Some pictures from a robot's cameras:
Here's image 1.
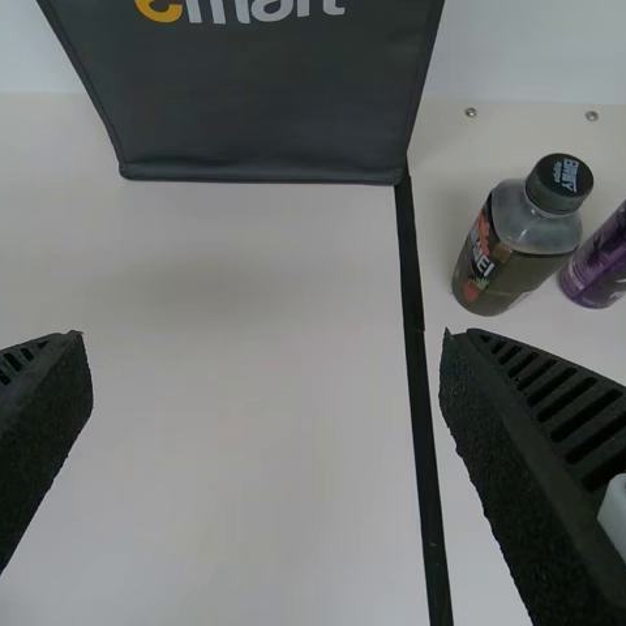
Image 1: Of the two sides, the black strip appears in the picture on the right.
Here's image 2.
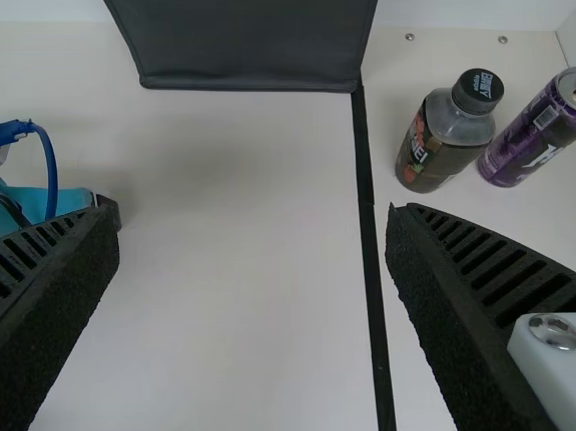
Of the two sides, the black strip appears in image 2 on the right.
